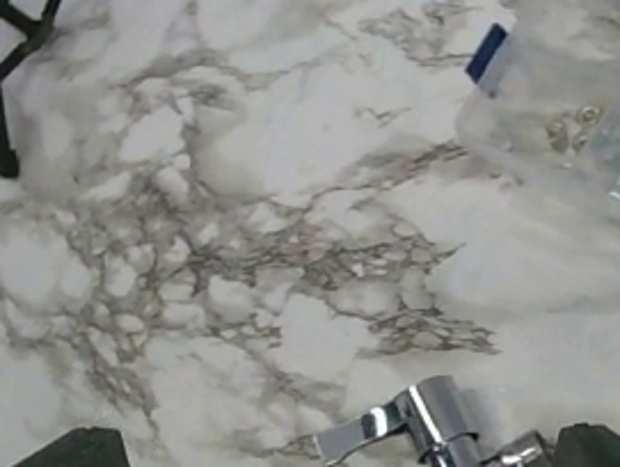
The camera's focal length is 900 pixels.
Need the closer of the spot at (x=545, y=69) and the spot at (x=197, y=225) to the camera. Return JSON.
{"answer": "spot at (x=545, y=69)"}

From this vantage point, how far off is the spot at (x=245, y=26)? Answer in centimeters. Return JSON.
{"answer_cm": 58.3}

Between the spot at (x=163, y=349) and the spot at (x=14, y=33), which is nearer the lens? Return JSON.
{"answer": "spot at (x=163, y=349)"}

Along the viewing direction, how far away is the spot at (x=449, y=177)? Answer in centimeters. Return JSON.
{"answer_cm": 44.6}

